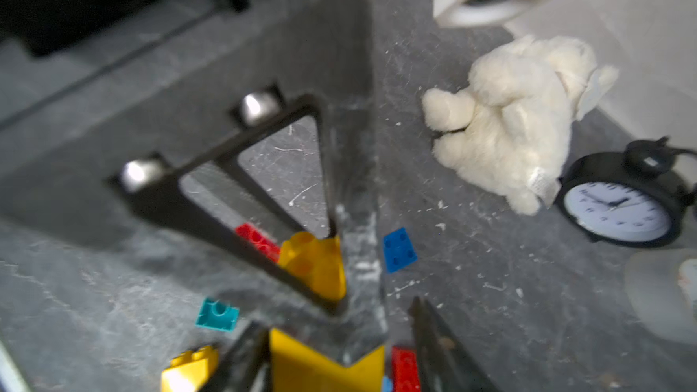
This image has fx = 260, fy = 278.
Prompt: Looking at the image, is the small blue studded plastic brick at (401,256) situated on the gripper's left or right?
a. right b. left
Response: a.

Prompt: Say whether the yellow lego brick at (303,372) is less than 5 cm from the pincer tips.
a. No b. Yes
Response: b.

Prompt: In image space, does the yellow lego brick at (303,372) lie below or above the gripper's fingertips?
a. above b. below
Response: b.

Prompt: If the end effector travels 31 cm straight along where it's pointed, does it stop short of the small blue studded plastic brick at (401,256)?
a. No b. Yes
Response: a.

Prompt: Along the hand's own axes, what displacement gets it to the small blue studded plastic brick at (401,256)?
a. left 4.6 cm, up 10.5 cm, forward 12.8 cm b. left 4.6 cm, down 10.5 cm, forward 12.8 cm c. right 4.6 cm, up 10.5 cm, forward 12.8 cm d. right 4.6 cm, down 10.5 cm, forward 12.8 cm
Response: d.

